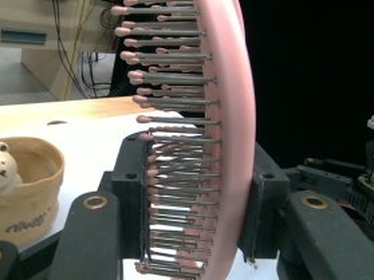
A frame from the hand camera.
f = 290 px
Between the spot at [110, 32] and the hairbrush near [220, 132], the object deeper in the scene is the spot at [110, 32].
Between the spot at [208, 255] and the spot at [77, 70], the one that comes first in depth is the spot at [208, 255].
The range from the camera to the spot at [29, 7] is one hundred twenty-five centimetres.
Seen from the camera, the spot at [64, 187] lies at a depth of thirty-three centimetres.
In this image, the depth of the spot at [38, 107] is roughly forty-eight centimetres.
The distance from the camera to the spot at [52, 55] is one hundred sixty-two centimetres.
